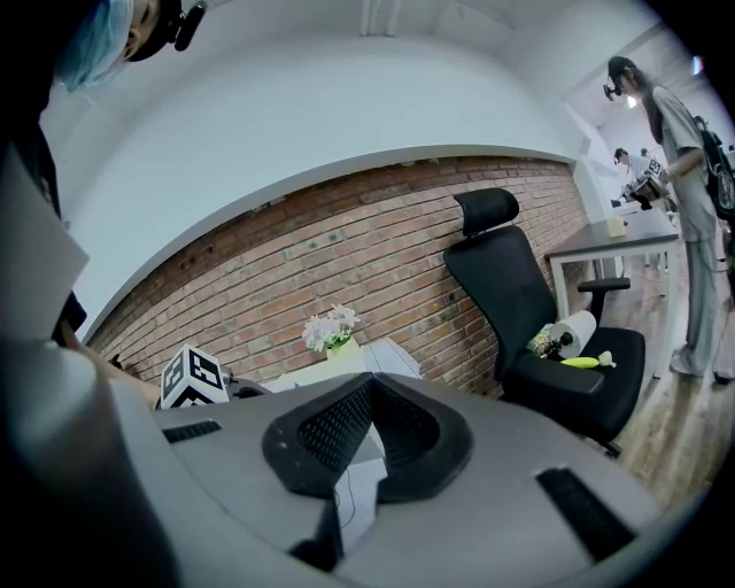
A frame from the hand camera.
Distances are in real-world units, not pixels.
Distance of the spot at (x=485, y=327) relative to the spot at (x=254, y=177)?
1.201 m

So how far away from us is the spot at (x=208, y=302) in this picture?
0.612 m

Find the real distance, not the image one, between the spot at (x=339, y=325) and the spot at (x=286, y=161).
0.627 m

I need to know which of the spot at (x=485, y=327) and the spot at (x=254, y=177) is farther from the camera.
the spot at (x=485, y=327)

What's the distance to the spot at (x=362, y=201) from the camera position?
0.694 m

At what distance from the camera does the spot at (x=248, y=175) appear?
0.499 m

